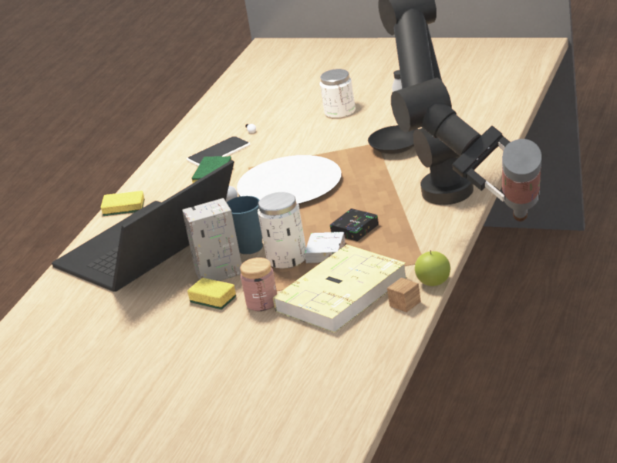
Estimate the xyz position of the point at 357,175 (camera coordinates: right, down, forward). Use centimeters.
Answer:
(11.7, -13.4, 355.7)

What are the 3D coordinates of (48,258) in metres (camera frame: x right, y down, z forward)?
(-0.823, 0.084, 4.721)

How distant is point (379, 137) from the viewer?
12.086ft

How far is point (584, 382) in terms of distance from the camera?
12.276 ft

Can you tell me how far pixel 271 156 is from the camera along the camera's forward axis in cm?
372.0

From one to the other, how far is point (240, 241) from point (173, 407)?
1.835ft

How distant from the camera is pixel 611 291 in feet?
13.395

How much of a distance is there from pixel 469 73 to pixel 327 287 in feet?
3.698

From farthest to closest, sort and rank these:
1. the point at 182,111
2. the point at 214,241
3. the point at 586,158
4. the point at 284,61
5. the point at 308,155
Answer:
the point at 182,111
the point at 586,158
the point at 284,61
the point at 308,155
the point at 214,241

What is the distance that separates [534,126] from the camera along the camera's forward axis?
4262 millimetres

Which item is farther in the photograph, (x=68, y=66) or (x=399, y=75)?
(x=68, y=66)

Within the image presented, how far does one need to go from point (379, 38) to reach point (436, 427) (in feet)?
3.965

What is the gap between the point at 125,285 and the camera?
3.263 meters

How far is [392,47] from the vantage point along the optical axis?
13.815 feet

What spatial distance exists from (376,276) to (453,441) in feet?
2.336

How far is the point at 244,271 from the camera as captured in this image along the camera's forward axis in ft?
10.027

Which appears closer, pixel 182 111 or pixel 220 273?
pixel 220 273

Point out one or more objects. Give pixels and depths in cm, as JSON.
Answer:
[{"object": "jar", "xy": [258, 284], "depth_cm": 305.4}]
